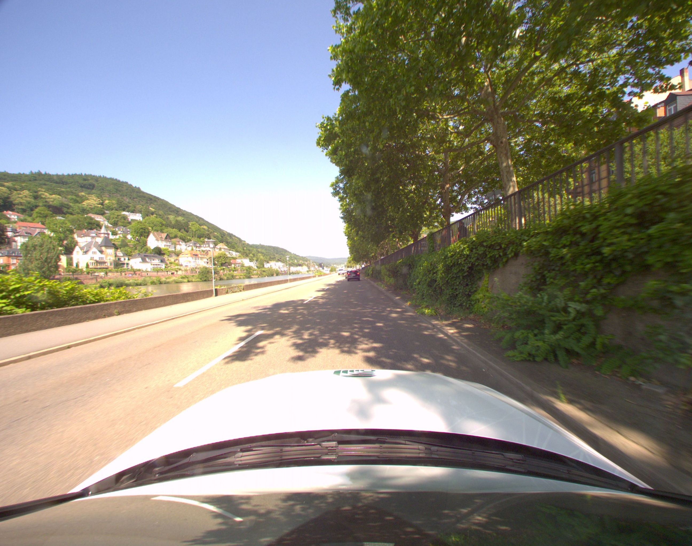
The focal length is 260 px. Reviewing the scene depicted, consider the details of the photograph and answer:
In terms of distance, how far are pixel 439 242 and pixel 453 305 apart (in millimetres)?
3600

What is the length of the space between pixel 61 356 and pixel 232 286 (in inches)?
754

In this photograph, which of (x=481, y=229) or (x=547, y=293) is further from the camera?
(x=481, y=229)

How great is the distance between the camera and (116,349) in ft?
19.4

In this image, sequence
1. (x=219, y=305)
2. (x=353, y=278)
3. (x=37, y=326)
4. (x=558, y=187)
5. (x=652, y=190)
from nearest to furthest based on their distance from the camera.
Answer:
(x=652, y=190)
(x=558, y=187)
(x=37, y=326)
(x=219, y=305)
(x=353, y=278)

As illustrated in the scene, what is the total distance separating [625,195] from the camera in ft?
8.83

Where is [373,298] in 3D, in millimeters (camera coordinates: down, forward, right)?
(1396, 13444, 1179)

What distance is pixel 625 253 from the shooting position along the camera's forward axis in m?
2.73

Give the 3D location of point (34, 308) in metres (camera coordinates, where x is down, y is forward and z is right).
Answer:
(1.23, 8.70, -10.61)

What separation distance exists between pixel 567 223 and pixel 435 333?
11.3 feet

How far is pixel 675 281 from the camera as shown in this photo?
7.37ft

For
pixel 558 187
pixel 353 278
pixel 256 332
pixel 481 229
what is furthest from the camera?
pixel 353 278

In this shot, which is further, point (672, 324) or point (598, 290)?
point (598, 290)

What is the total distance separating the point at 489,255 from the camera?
19.0ft

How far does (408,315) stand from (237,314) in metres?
6.49

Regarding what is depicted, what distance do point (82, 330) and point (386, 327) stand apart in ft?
30.8

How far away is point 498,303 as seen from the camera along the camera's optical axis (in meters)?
4.51

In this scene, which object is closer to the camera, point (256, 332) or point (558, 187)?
point (558, 187)

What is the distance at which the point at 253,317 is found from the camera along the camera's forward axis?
354 inches

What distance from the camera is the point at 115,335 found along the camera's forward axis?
7485mm

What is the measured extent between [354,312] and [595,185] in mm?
7046

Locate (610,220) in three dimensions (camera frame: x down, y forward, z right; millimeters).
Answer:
(-533, 2755, 2763)

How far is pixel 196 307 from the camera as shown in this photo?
13141 millimetres
